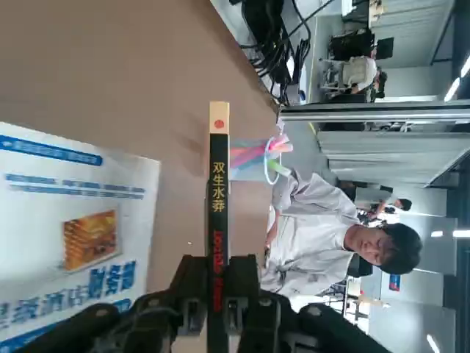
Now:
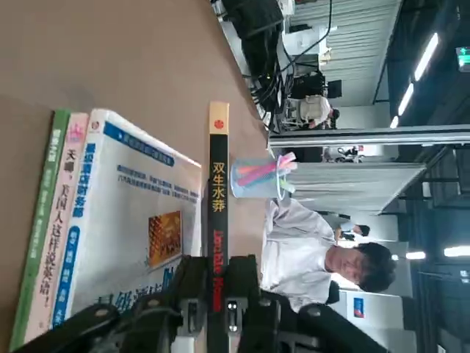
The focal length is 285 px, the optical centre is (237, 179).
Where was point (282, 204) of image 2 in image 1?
[302, 179]
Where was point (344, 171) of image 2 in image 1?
[388, 141]
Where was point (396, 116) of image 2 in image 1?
[458, 78]
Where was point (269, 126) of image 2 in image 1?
[279, 99]
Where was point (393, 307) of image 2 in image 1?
[433, 284]
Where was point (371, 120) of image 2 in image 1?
[426, 83]
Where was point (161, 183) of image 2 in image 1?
[82, 185]
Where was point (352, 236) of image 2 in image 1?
[393, 209]
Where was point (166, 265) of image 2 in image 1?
[93, 266]
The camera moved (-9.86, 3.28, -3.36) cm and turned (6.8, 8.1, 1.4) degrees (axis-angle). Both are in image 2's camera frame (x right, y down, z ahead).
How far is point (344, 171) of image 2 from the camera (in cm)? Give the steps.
In image 1: (388, 141)
Lens distortion: small
Corrected for the turn = (388, 141) rotated by (-6.8, -8.1, -1.4) degrees = (338, 173)
Disparity in x = 338 - 344 = -6 px, too small to triangulate
Depth ≈ 498.8 cm
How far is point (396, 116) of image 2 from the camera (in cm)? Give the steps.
In image 1: (458, 78)
Lens distortion: small
Corrected for the turn = (458, 78) rotated by (-6.8, -8.1, -1.4) degrees = (392, 118)
Disparity in x = 392 - 396 = -4 px, too small to triangulate
Depth ≈ 562.8 cm
